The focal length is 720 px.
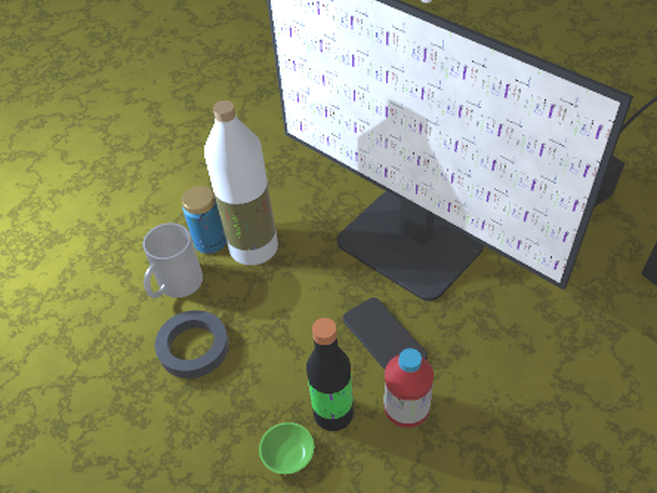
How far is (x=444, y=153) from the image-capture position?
1.049 meters

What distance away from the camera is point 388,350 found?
1119mm

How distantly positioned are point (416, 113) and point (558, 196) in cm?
23.4

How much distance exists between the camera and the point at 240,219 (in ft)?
3.826

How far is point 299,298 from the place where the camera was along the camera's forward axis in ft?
3.950

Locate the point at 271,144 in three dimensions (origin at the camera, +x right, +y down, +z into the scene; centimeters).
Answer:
(-11.5, -20.5, 145.6)

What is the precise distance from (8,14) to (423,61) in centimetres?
130.1

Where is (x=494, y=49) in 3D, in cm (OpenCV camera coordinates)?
(20.0, -23.6, 87.4)

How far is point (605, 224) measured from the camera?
1.271 m

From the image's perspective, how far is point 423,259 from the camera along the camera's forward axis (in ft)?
4.034

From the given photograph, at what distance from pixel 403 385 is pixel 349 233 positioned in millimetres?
385

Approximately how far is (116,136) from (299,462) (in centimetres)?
82.6

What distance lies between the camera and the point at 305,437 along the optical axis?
102.5 cm

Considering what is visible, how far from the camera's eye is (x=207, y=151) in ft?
3.573

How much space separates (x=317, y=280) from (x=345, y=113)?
28.4cm

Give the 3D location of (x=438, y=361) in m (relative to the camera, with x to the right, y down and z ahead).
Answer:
(0.172, 0.181, 1.109)

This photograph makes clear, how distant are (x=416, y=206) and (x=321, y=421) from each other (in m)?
0.384

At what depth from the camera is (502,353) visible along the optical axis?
111.3 cm
